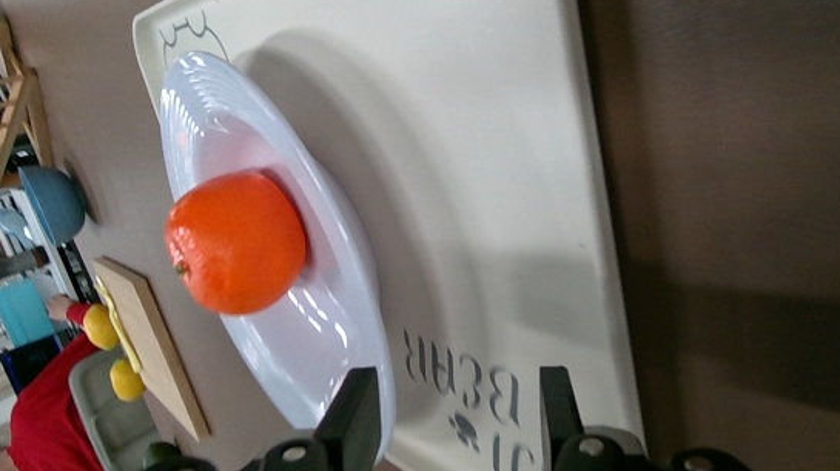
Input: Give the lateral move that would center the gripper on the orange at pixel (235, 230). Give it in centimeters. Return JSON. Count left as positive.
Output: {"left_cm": 11.6}
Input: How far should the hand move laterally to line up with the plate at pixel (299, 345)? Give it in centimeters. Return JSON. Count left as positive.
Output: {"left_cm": 11.4}
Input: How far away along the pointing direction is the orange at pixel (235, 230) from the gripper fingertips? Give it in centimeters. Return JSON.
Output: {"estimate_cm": 13.1}
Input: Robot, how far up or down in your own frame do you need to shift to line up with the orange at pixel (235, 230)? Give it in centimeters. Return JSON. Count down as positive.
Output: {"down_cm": -1.9}
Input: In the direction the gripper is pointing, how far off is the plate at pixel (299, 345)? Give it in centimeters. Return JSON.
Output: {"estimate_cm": 21.2}
